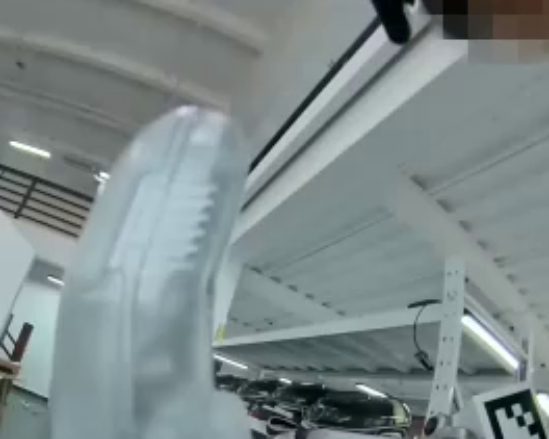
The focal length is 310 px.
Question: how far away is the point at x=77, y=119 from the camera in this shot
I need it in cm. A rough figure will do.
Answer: 650

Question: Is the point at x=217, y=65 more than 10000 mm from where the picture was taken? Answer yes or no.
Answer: no

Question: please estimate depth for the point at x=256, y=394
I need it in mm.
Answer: 1563

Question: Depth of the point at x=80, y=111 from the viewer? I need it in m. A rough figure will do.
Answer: 6.26

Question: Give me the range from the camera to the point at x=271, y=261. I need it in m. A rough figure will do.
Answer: 3.17

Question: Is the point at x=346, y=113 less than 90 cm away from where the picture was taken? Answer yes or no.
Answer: no

